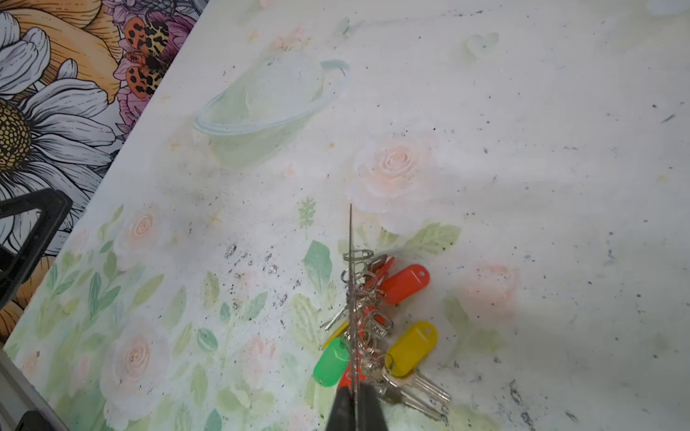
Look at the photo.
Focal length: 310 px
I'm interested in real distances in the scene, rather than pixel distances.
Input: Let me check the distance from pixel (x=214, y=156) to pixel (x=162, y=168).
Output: 10.8 cm.
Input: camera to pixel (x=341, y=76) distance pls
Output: 42.0 cm.
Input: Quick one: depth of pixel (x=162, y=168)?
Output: 50.9 cm.
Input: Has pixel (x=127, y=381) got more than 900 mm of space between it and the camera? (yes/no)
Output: No.
